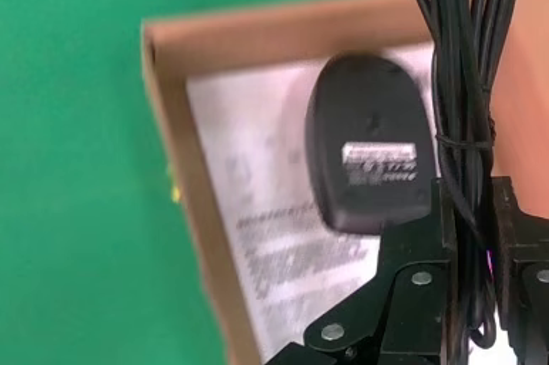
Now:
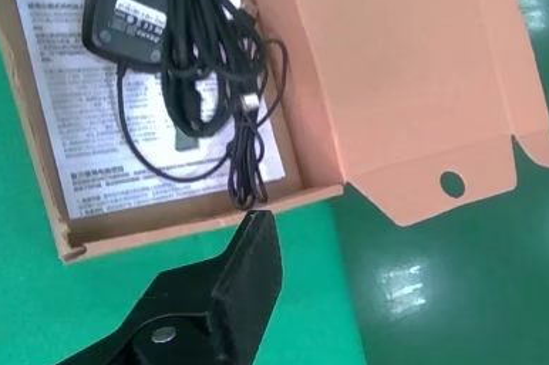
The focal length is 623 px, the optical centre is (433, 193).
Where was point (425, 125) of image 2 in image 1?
out of view
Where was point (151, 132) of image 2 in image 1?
out of view
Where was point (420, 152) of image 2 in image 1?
out of view
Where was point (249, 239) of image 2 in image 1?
on the gripper
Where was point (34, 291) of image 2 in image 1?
out of view
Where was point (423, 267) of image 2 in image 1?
out of view
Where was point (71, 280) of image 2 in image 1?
out of view
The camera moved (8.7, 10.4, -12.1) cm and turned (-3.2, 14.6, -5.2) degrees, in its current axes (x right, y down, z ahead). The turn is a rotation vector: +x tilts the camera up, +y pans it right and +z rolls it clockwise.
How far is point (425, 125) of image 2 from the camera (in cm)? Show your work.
Match in image 1: out of view, so can't triangulate
Depth by eye ≈ 50.2 cm
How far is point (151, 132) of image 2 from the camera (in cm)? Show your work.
Match in image 1: out of view, so can't triangulate
Depth by eye ≈ 41.7 cm
